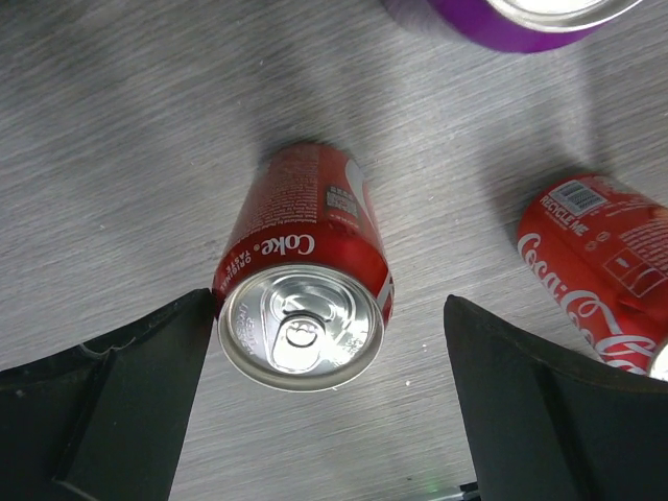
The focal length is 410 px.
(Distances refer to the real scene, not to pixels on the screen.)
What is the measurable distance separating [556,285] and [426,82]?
0.118 meters

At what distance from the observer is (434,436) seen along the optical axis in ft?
1.126

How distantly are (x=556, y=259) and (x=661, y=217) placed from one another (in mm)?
44

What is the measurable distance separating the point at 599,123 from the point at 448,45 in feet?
0.308

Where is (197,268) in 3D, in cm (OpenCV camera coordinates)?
(-8.5, 1.0, 25.5)

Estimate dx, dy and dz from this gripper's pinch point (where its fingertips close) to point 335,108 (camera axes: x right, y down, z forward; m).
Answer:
(0.003, -0.091, 0.059)

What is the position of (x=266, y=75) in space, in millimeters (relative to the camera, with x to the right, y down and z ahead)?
(-33, -87, 200)

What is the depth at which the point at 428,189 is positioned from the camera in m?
0.231

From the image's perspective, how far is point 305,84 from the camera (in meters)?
0.202

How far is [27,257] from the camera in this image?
249 millimetres

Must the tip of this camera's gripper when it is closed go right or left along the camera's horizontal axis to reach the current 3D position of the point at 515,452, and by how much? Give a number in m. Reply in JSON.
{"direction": "right", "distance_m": 0.044}

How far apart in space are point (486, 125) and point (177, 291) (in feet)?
0.687

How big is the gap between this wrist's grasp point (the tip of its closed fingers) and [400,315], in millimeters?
138

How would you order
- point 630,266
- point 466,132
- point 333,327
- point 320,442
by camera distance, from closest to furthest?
point 333,327
point 630,266
point 466,132
point 320,442

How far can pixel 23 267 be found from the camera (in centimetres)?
25.2

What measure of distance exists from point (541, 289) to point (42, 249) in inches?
12.48

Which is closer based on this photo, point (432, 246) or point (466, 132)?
point (466, 132)

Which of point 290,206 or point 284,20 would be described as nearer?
point 290,206

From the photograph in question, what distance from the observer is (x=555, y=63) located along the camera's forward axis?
0.199 meters

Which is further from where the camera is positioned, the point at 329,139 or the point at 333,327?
the point at 329,139

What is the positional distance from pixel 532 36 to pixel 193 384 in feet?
0.446

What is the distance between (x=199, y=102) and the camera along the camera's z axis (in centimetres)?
20.6

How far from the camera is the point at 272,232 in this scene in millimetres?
130

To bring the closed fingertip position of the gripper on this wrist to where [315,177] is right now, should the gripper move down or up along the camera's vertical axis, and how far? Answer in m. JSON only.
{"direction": "up", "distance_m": 0.047}

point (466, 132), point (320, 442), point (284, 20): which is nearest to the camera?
point (284, 20)

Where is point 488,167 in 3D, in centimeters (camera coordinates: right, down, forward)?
(8.6, -4.7, 22.6)

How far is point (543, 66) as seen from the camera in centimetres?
20.0
